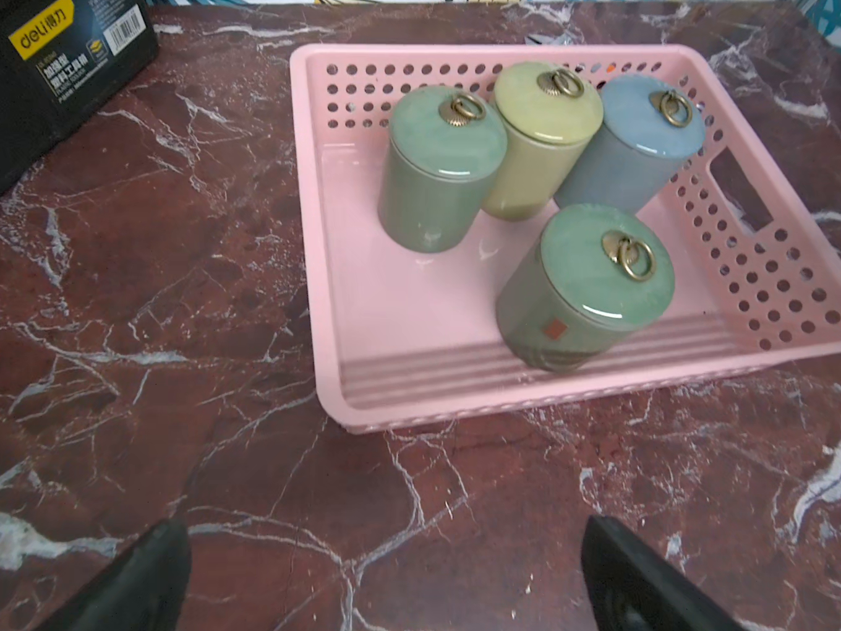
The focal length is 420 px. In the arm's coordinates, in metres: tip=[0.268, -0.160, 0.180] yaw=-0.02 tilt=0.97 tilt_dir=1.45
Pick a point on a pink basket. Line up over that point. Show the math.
Pink basket: pixel (416, 361)
Where the gripper would land: (341, 536)
Error right in the picture ≈ 0.047 m
Error up in the picture ≈ 0.102 m
Picture right, in the arm's axes = (cos(yaw), sin(yaw)) = (cos(-0.02), sin(-0.02)) = (1.000, -0.020)
Picture up, in the arm's axes = (-sin(yaw), cos(yaw)) = (0.020, 1.000)
Move = error right × picture right + error up × picture up = 0.047 × (1.000, -0.020) + 0.102 × (0.020, 1.000) = (0.049, 0.101) m
Target = tip + move = (0.268, -0.160) + (0.049, 0.101) = (0.317, -0.059) m
Distance to move = √(0.049² + 0.101²) = 0.112 m
Already lined up (within 0.02 m)? 0.112 ≥ 0.02, so no
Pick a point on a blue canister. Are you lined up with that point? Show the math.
Blue canister: pixel (647, 137)
Where the gripper would land: (341, 536)
Error right in the picture ≈ 0.194 m
Error up in the picture ≈ 0.229 m
Picture right, in the arm's axes = (cos(yaw), sin(yaw)) = (cos(-0.02), sin(-0.02)) = (1.000, -0.020)
Picture up, in the arm's axes = (-sin(yaw), cos(yaw)) = (0.020, 1.000)
Move = error right × picture right + error up × picture up = 0.194 × (1.000, -0.020) + 0.229 × (0.020, 1.000) = (0.199, 0.225) m
Target = tip + move = (0.268, -0.160) + (0.199, 0.225) = (0.467, 0.065) m
Distance to move = √(0.199² + 0.225²) = 0.300 m
Lined up (within 0.02 m)? 0.300 ≥ 0.02, so no
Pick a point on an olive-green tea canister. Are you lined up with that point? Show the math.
Olive-green tea canister: pixel (590, 287)
Where the gripper would land: (341, 536)
Error right in the picture ≈ 0.126 m
Error up in the picture ≈ 0.114 m
Picture right, in the arm's axes = (cos(yaw), sin(yaw)) = (cos(-0.02), sin(-0.02)) = (1.000, -0.020)
Picture up, in the arm's axes = (-sin(yaw), cos(yaw)) = (0.020, 1.000)
Move = error right × picture right + error up × picture up = 0.126 × (1.000, -0.020) + 0.114 × (0.020, 1.000) = (0.128, 0.111) m
Target = tip + move = (0.268, -0.160) + (0.128, 0.111) = (0.396, -0.049) m
Distance to move = √(0.128² + 0.111²) = 0.169 m
Lined up (within 0.02 m)? 0.169 ≥ 0.02, so no
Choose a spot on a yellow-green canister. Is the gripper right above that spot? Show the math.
Yellow-green canister: pixel (548, 104)
Where the gripper would land: (341, 536)
Error right in the picture ≈ 0.122 m
Error up in the picture ≈ 0.243 m
Picture right, in the arm's axes = (cos(yaw), sin(yaw)) = (cos(-0.02), sin(-0.02)) = (1.000, -0.020)
Picture up, in the arm's axes = (-sin(yaw), cos(yaw)) = (0.020, 1.000)
Move = error right × picture right + error up × picture up = 0.122 × (1.000, -0.020) + 0.243 × (0.020, 1.000) = (0.127, 0.241) m
Target = tip + move = (0.268, -0.160) + (0.127, 0.241) = (0.395, 0.081) m
Distance to move = √(0.127² + 0.241²) = 0.272 m
Lined up (within 0.02 m)? 0.272 ≥ 0.02, so no
